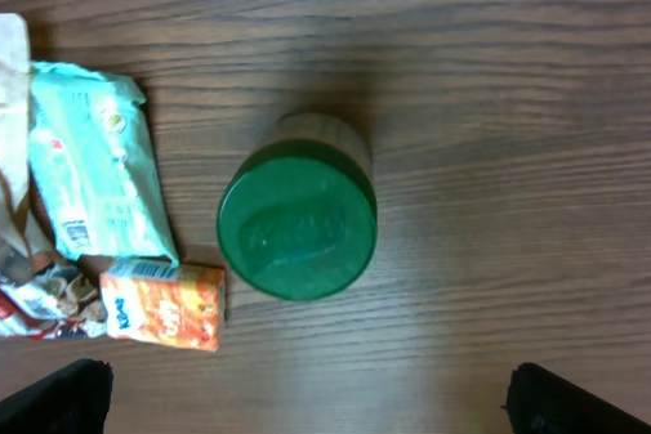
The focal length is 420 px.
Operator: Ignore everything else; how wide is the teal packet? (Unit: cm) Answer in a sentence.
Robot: The real width of the teal packet is roughly 7.0 cm.
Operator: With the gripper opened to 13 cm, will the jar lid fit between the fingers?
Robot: Yes
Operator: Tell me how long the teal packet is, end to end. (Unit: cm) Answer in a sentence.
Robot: From one end to the other, the teal packet is roughly 11.5 cm.
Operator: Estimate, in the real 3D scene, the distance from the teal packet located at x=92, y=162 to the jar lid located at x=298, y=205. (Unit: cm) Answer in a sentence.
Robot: Measured in 3D, the distance from the teal packet located at x=92, y=162 to the jar lid located at x=298, y=205 is 13.4 cm.
